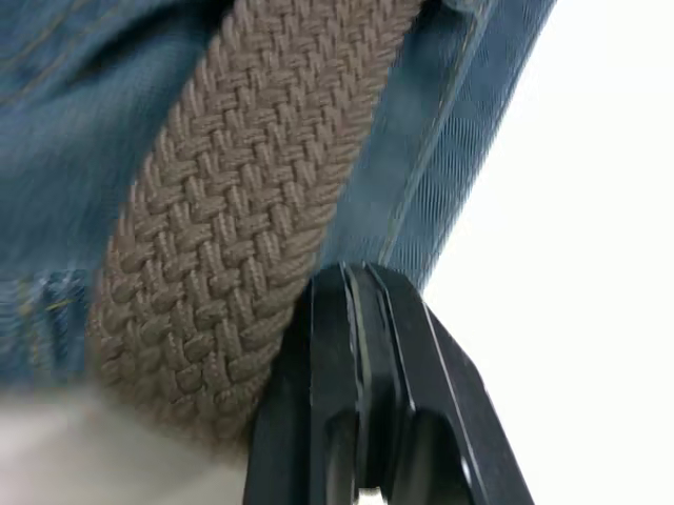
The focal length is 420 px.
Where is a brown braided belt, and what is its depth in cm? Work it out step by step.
Location: (228, 213)
Opposite edges: (149, 154), (326, 226)
Size in pixels = sqrt((326 - 149)^2 + (226 - 154)^2) = 191 px
Physical size: about 3.1 cm
Distance from the camera = focal length * physical size / size in pixels = 420 * 3.1 / 191 = 6.8 cm
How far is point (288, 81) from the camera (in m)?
0.072
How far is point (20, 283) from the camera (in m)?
0.078
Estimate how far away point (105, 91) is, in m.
0.086
